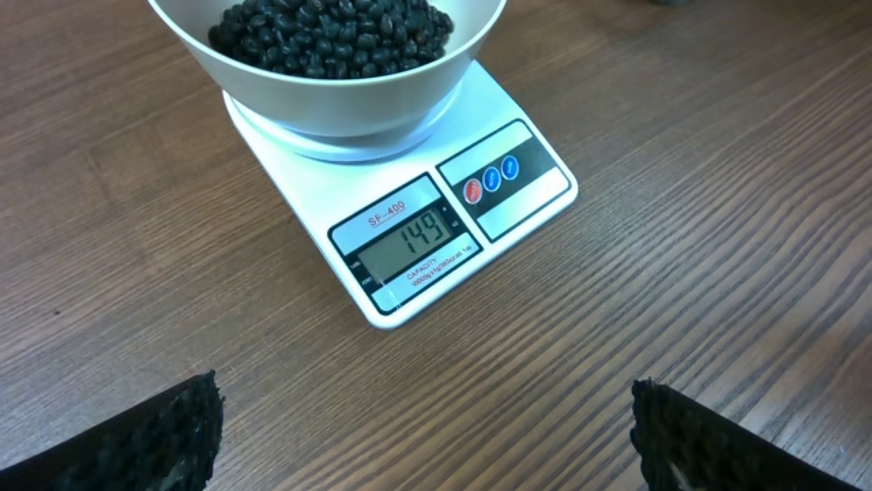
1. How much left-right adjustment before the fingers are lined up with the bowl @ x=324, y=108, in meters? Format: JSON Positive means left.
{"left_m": 0.047}
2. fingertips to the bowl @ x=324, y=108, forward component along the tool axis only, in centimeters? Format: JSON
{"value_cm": 12.1}
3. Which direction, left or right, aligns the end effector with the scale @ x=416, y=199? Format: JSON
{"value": "left"}
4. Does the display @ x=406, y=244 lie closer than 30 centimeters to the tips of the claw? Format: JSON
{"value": true}
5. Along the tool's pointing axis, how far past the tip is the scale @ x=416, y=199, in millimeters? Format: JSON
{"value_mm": 164}
